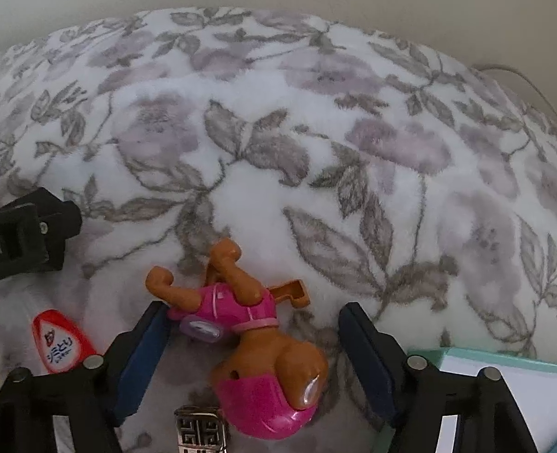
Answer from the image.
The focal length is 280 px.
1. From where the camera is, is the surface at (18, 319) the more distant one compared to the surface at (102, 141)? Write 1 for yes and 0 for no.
0
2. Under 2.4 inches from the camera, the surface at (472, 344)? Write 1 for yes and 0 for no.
0
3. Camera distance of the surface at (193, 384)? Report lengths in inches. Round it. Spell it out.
Four inches.
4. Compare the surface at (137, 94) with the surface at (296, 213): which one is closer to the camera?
The surface at (296, 213).
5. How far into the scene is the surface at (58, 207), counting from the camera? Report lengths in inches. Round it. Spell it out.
Five inches.
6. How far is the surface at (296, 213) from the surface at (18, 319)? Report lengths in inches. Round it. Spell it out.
Seven inches.
